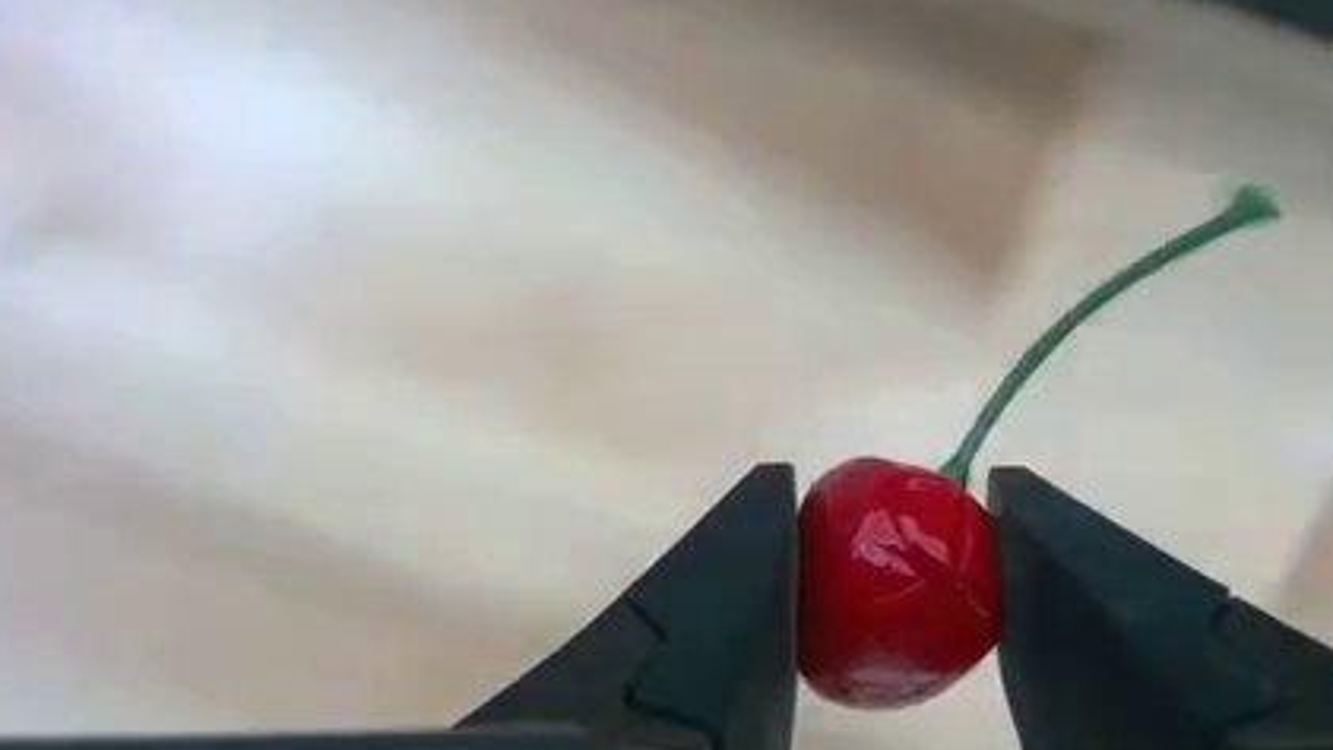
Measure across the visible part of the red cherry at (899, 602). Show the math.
Actual size ≈ 2.4 cm
Edges: (899, 463), (899, 704)
Size in the image = 704 - 463 = 241 px
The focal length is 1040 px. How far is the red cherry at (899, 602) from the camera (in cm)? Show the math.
Depth = focal length * actual size / size in the image = 1040 * 2.4 / 241 = 10.4 cm
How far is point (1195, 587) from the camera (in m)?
0.078
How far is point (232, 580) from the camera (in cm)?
18.7
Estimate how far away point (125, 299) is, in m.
0.177
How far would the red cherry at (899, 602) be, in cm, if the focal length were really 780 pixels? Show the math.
Depth = focal length * actual size / size in the image = 780 * 2.4 / 241 = 7.8 cm
